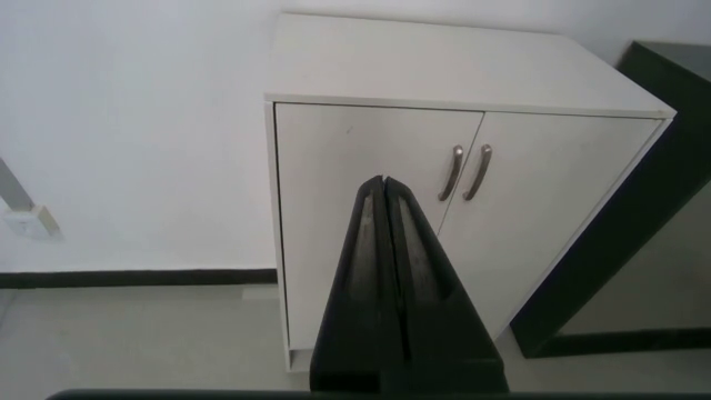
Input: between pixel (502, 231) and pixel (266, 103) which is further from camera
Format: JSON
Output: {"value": "pixel (502, 231)"}
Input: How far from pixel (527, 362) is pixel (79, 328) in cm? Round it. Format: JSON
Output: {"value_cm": 126}
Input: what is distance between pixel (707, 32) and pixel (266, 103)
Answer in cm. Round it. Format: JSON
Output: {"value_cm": 87}
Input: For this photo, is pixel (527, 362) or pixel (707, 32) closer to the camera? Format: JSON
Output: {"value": "pixel (707, 32)"}
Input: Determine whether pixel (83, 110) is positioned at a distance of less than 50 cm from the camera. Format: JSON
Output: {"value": false}
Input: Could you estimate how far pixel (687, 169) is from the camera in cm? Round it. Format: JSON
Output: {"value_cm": 59}
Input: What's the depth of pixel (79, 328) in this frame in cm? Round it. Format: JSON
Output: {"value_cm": 97}
